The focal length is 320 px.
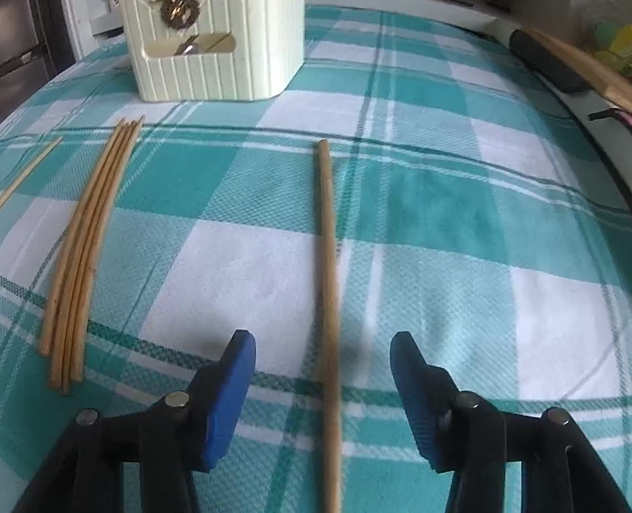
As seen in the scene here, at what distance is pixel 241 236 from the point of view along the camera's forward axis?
0.553 feet

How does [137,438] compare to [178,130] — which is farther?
[178,130]

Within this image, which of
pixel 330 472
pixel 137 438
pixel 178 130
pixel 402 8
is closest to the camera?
pixel 137 438

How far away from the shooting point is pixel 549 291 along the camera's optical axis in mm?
148

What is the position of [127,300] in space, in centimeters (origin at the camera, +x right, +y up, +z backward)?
(-9.6, -2.2, -14.3)

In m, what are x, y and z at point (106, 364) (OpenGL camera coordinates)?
(-0.098, -0.051, -0.122)

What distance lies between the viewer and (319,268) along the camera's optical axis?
0.16 m

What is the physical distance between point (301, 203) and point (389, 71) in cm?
23.6

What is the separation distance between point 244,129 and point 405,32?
1.345ft

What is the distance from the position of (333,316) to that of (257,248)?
0.176 feet

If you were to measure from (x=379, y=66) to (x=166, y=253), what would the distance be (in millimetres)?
314

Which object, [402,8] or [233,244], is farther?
[402,8]

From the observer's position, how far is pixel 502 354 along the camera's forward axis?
0.13 m

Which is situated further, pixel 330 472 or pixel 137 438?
pixel 330 472

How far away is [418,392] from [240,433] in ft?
0.23

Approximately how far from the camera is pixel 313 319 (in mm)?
141

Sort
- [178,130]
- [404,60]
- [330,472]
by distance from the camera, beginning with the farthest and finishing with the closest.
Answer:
[404,60] > [178,130] > [330,472]

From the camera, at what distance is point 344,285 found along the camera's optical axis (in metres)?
0.15

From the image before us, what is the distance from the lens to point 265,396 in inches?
4.73

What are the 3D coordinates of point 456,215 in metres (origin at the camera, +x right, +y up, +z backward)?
(0.084, 0.024, -0.179)

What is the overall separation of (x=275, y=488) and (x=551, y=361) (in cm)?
13.9

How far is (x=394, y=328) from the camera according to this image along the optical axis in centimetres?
13.8

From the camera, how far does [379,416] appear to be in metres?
0.12
